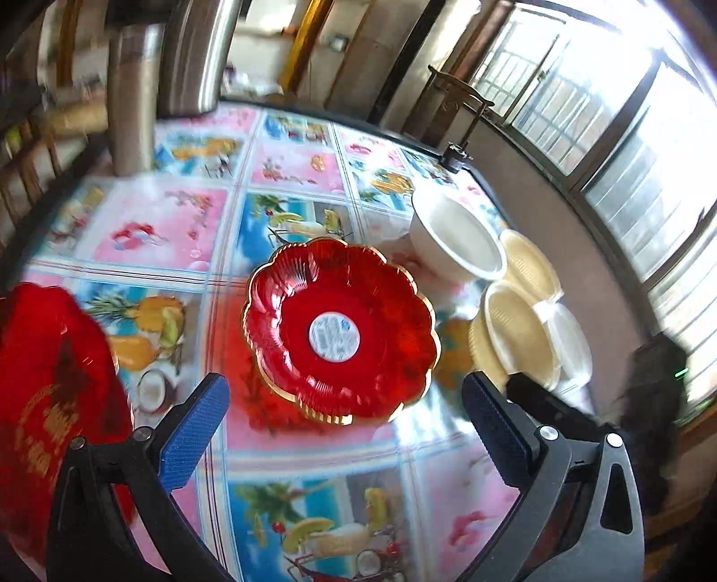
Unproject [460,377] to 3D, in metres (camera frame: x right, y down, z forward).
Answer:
(0.124, 0.090, 0.270)

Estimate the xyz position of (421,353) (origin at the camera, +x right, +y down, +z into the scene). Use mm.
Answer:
(67, 52, 233)

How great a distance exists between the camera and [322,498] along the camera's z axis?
0.16 metres

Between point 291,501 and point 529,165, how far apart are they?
157.5 cm

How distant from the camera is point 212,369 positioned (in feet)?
0.62

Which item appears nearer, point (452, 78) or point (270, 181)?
point (270, 181)

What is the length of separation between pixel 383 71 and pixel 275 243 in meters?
2.14

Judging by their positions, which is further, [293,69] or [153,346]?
[293,69]

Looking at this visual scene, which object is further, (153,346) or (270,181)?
(270,181)

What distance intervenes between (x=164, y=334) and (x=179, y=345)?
1.7cm

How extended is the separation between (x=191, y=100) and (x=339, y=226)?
361 mm

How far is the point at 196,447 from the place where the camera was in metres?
0.07

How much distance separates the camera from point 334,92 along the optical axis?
177.8 centimetres

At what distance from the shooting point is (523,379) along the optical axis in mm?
128

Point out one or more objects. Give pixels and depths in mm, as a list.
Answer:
- fruit-patterned plastic tablecloth (170,224): 246 mm
- round white label (341,331): 250 mm

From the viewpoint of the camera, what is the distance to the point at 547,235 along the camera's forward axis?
1031 millimetres

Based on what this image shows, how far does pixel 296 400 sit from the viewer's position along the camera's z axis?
174 millimetres

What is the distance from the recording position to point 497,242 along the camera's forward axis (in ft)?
1.16
